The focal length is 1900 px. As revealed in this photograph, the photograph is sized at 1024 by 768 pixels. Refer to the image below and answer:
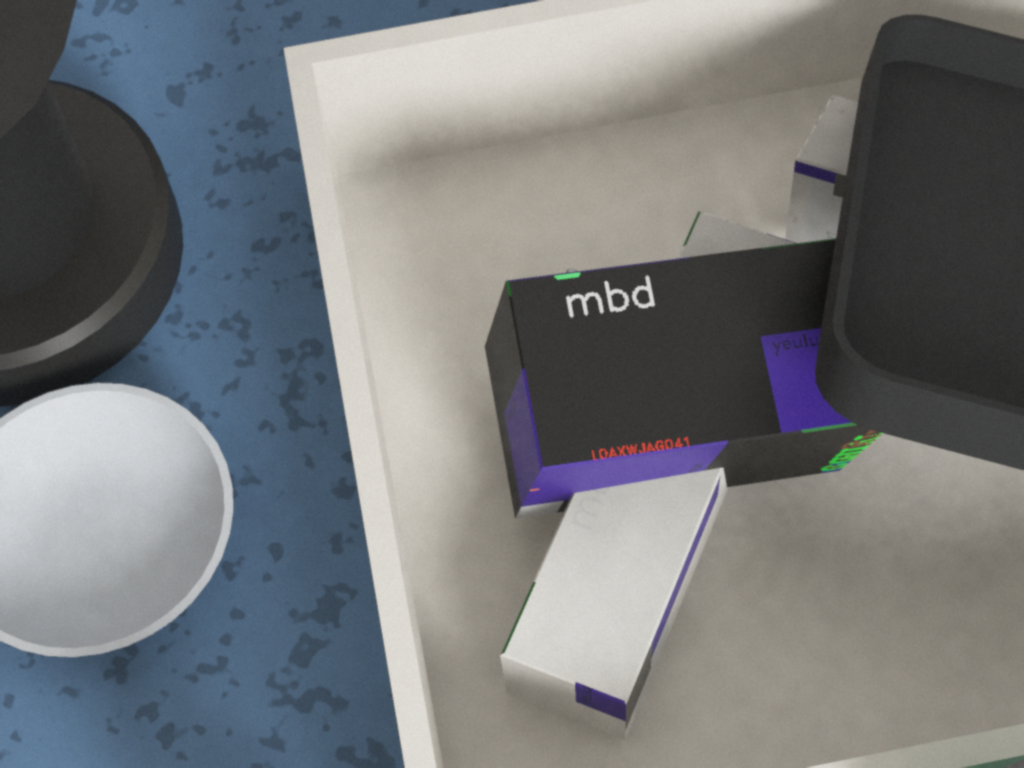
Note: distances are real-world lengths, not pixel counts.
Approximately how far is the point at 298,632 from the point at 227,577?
3.3cm

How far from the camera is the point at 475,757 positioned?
2.078ft

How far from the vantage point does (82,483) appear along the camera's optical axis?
0.69 metres

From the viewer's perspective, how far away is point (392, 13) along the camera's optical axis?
0.78 meters

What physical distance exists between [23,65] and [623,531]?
0.24 m

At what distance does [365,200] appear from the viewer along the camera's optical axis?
2.413 feet

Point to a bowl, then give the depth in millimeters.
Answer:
[105,517], 679 millimeters

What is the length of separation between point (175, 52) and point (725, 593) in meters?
0.32

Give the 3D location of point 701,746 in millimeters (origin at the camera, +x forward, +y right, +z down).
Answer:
(632, 63, 120)

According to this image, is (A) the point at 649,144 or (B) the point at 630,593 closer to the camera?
(B) the point at 630,593

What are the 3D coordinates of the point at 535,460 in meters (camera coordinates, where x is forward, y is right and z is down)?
(0.596, 0.007, 0.024)

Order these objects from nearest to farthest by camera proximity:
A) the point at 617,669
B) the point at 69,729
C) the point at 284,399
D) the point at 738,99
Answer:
the point at 617,669 < the point at 69,729 < the point at 284,399 < the point at 738,99

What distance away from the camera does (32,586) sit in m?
0.67

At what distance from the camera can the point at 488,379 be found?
0.70 meters

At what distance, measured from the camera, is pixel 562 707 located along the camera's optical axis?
2.067 ft

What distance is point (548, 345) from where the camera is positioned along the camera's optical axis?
60.0 cm

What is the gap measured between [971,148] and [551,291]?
0.17m

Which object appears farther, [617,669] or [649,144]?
[649,144]
